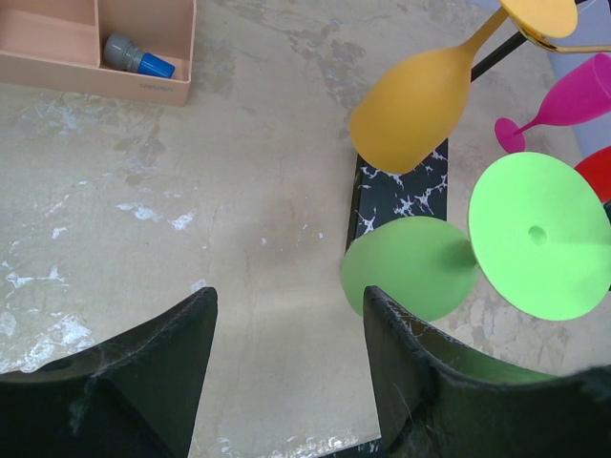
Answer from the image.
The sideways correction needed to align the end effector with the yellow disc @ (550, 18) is 15.5 cm right.
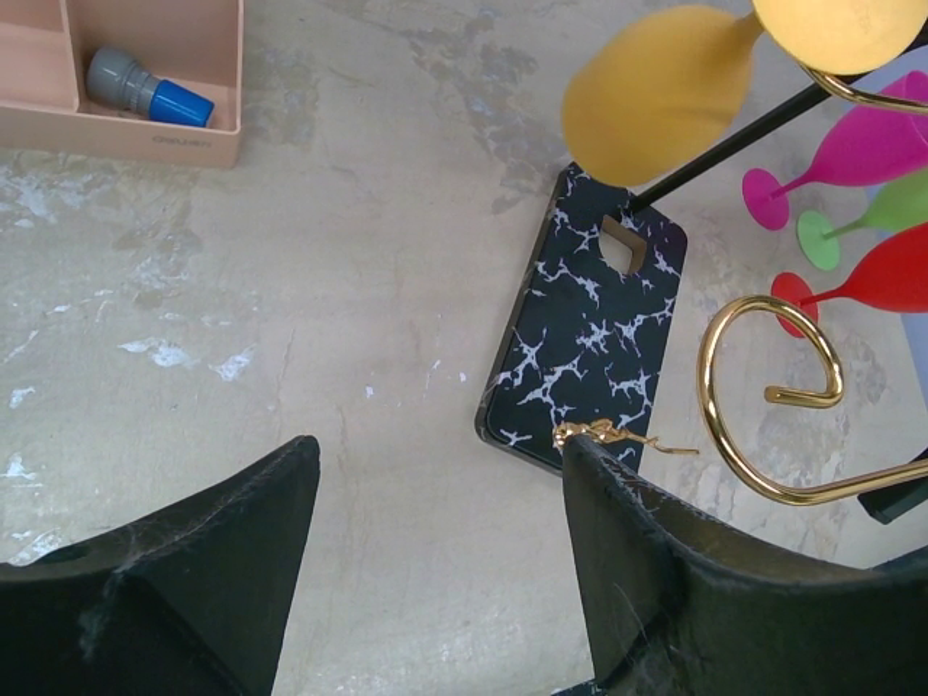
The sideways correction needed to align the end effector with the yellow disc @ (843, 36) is 13.5 cm right.
